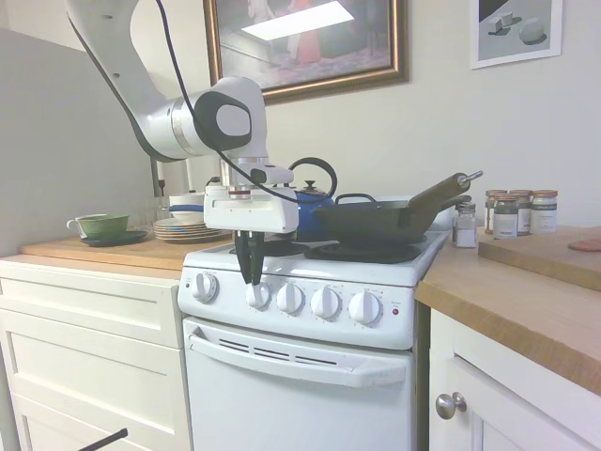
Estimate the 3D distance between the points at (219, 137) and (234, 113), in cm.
4.7
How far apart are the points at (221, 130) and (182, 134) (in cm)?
5.7
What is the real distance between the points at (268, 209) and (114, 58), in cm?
30.5
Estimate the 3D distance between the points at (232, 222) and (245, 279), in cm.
10.6
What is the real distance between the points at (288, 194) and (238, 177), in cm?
8.6
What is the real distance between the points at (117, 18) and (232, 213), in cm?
32.5
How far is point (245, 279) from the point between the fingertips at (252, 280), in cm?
1.3
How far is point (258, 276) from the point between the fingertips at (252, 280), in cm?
1.4
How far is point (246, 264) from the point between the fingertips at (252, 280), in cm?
3.3
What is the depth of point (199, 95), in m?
0.523
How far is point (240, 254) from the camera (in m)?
0.669
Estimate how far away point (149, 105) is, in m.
0.575
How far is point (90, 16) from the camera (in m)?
0.445
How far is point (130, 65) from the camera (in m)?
0.539
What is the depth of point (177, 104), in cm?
53.7
